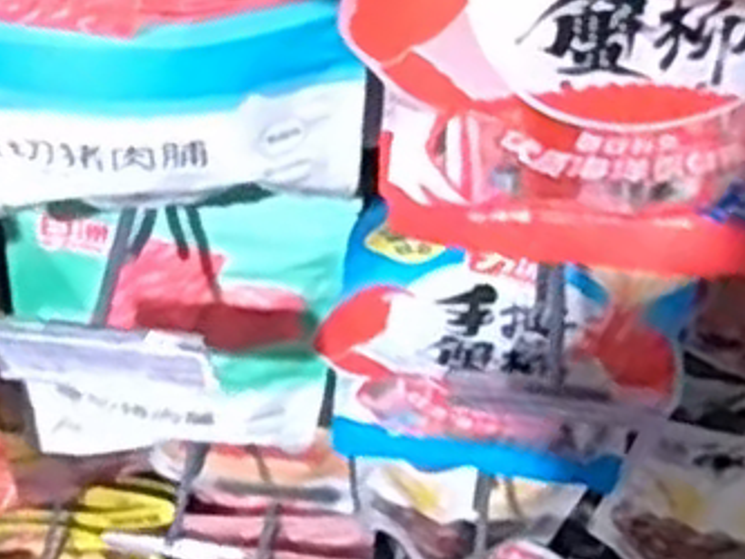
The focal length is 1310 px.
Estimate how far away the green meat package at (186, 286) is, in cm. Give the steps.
Endpoints: (8, 289), (339, 289)
Real span ≈ 17.1 cm
Span in the image = 339 − 8 = 331 px
Depth = focal length × real span ÷ span in the image = 1310 × 17.1 ÷ 331 = 67.7 cm
